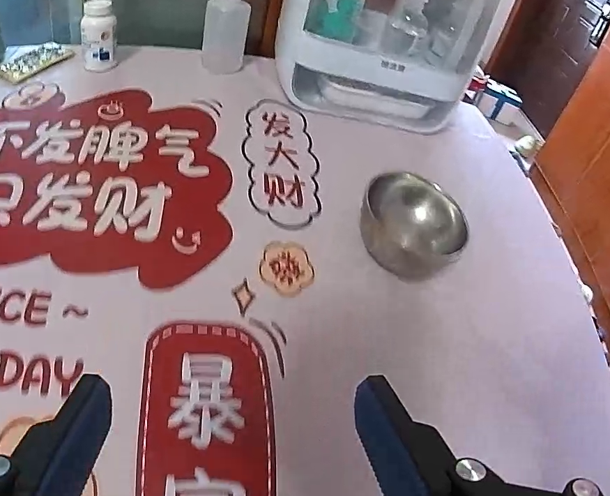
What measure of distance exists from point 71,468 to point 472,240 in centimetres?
48.0

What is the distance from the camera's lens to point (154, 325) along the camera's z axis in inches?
12.37

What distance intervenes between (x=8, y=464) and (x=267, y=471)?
0.237 metres

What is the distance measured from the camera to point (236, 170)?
448 millimetres

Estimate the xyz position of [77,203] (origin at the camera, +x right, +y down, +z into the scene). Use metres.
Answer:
(-0.216, -0.046, 0.367)

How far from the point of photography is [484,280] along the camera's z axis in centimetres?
44.6

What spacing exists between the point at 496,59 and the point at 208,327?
3.254m

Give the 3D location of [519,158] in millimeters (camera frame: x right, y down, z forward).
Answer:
(1192, -491, 2108)

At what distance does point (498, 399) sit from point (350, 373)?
155 millimetres

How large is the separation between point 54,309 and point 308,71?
0.402m

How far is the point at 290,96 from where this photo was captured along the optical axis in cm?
53.7

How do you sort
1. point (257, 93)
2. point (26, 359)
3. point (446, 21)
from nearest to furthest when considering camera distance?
point (26, 359) < point (446, 21) < point (257, 93)

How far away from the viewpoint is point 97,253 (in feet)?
1.115

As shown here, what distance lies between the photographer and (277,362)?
32.5cm

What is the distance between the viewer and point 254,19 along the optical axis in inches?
24.07

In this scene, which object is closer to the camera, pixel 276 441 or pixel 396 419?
pixel 396 419

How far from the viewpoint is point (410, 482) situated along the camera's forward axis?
0.264ft

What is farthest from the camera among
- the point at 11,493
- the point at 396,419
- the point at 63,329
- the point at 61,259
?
the point at 61,259

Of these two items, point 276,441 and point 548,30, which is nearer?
point 276,441

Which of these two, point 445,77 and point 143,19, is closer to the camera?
point 445,77

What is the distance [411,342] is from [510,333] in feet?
0.424

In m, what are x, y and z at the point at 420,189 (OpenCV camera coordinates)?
(0.119, -0.060, 0.425)

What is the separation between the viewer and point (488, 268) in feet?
1.511
